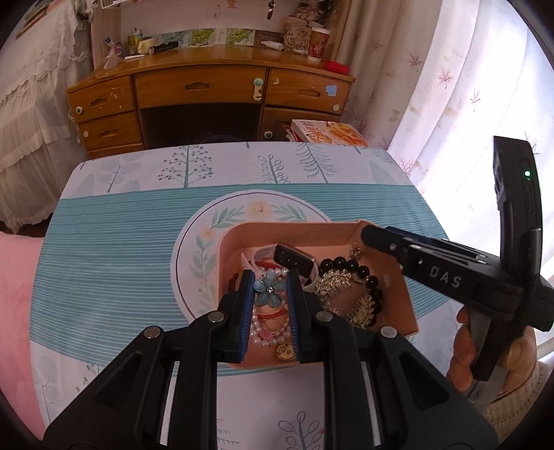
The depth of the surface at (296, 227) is 8.1 inches.
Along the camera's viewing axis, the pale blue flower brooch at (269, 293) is 4.5 inches out.
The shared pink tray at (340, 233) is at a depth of 8.7 inches.
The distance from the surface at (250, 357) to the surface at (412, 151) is 24.9 inches.
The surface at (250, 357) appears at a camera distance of 6.1 inches.
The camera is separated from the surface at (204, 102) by 26.3 inches.
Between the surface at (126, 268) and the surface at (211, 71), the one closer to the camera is the surface at (126, 268).
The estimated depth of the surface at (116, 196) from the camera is 9.5 inches.
